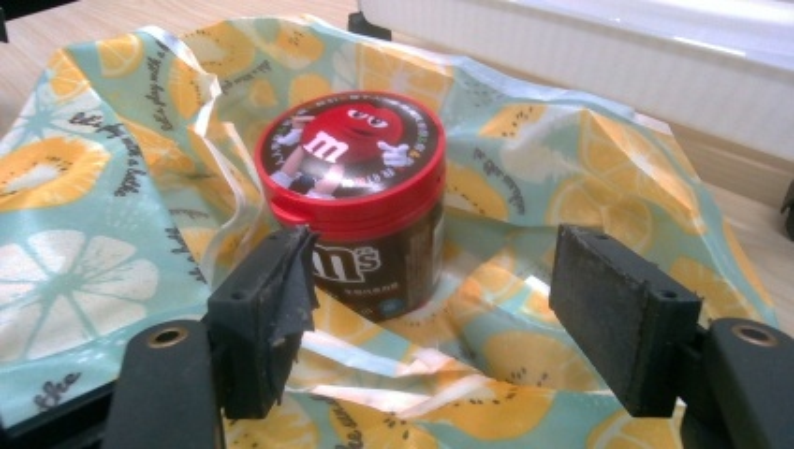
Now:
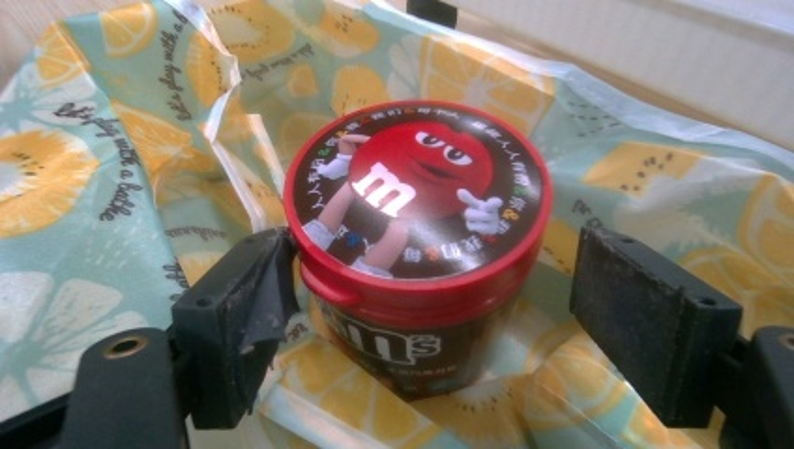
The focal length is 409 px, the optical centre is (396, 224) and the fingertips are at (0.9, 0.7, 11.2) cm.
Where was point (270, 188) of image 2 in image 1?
[247, 176]
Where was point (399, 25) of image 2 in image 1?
[338, 36]
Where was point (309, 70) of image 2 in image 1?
[268, 84]
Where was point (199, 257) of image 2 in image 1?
[191, 230]
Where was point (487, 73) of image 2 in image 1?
[405, 66]
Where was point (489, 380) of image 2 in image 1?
[430, 304]
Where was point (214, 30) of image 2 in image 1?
[193, 56]
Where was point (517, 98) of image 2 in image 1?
[428, 82]
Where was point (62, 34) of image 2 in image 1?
[68, 58]
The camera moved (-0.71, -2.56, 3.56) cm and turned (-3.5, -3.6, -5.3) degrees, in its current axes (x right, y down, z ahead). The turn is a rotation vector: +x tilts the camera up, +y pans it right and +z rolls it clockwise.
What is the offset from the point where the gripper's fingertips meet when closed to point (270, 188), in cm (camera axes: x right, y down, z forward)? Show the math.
Match in image 1: (247, 176)
Lens distortion: small
With the camera's turn undone = (247, 176) rotated by (3.5, 3.6, 5.3) degrees = (280, 139)
Parallax in y = 139 - 188 = -49 px
Pixels from centre = 139 - 224 = -85 px
Depth = (focal length * move down - pixels from centre * move ahead) / parallax = (409 * (-2.56) - (-85) * 3.56) / (-49) = (-1047.04 - (-302.6)) / (-49) = -744.44 / (-49) = 15.2 cm
Right of the camera = (x - centre x) * depth / focal length = (270 - 396) * 15.2 / 409 = -4.7 cm
Down from the camera = (y - centre y) * depth / focal length = (188 - 224) * 15.2 / 409 = -1.3 cm
From the fingertips = (right, down, depth) - fingertips = (-4.7, -1.3, 15.2) - (0.9, 0.7, 11.2) = (-5.6, -2.0, 4.0) cm
Between the fingers? no
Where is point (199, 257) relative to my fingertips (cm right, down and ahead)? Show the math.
Match in image 1: (191, 230)
Lens distortion: small
With the camera's turn undone = (191, 230) rotated by (3.5, 3.6, 5.3) degrees = (223, 188)
Parallax in y = 188 - 257 = -69 px
Pixels from centre = 188 - 224 = -36 px
Depth = (focal length * move down - pixels from centre * move ahead) / parallax = (409 * (-2.56) - (-36) * 3.56) / (-69) = (-1047.04 - (-128.16)) / (-69) = -918.88 / (-69) = 13.3 cm
Right of the camera = (x - centre x) * depth / focal length = (199 - 396) * 13.3 / 409 = -6.4 cm
Down from the camera = (y - centre y) * depth / focal length = (257 - 224) * 13.3 / 409 = 1.1 cm
From the fingertips = (right, down, depth) - fingertips = (-6.4, 1.1, 13.3) - (0.9, 0.7, 11.2) = (-7.3, 0.4, 2.1) cm
Between the fingers? no
